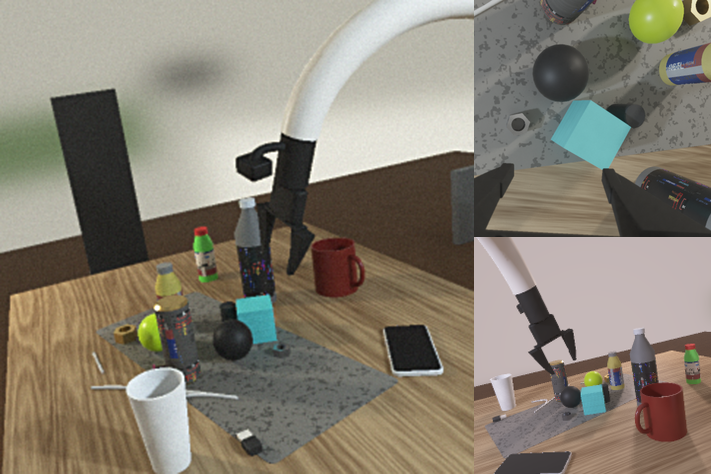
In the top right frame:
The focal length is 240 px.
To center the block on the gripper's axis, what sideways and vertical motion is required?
3.3 cm right; 0.4 cm up
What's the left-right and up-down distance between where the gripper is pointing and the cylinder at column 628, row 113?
8.1 cm right; 2.2 cm up
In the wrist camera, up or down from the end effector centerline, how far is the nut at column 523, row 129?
0.3 cm up
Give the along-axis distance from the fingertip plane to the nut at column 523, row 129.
13.0 cm
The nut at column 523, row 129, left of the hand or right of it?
left
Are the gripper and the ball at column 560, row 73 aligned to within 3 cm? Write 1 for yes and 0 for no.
0
